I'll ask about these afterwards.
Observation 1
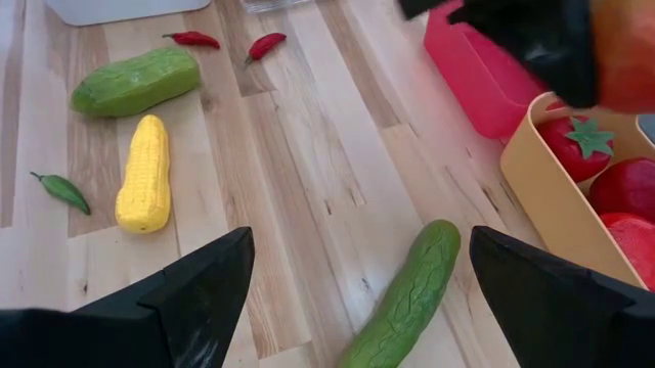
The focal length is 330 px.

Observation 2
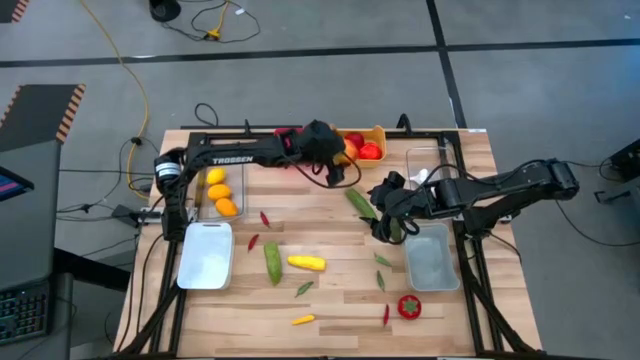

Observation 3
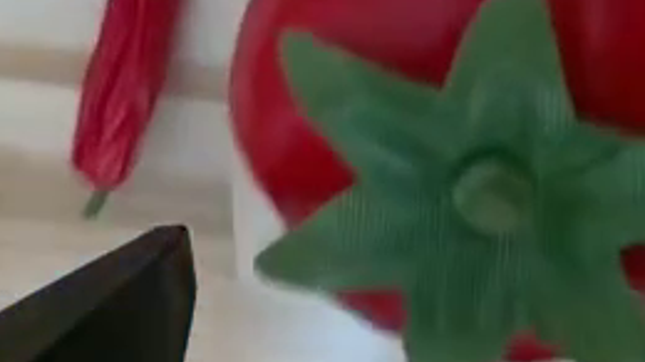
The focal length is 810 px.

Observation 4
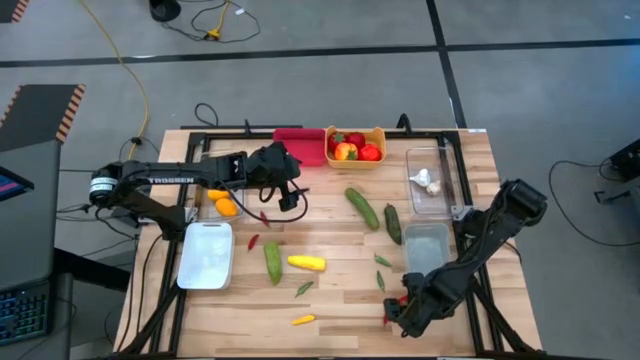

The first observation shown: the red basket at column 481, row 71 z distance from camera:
13.0 inches.
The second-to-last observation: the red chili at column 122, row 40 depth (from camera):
5.4 inches.
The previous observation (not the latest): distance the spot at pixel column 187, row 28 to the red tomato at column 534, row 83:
3.4 inches.
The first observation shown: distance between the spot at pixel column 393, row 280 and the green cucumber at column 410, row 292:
1.7 inches.
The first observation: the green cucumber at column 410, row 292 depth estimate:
9.8 inches.
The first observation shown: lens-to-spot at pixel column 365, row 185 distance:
13.1 inches.
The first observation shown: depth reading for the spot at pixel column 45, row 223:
11.4 inches.
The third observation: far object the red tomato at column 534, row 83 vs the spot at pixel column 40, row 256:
The spot at pixel column 40, row 256.
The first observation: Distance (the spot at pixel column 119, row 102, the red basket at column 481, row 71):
14.2 inches.
